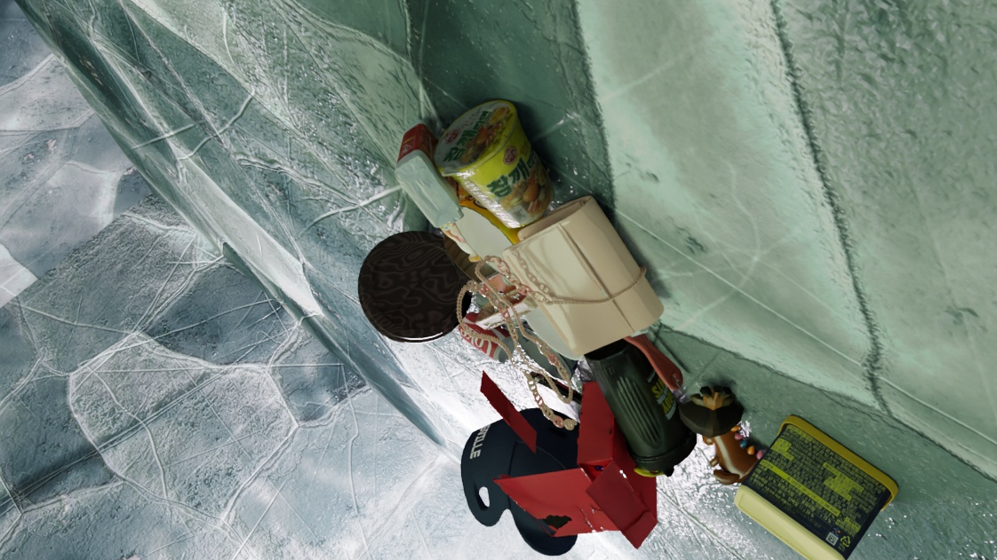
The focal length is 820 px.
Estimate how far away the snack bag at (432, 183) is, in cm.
90.7
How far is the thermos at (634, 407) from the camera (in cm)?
105.7
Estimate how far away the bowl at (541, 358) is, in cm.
119.6
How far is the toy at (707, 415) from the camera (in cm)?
95.6
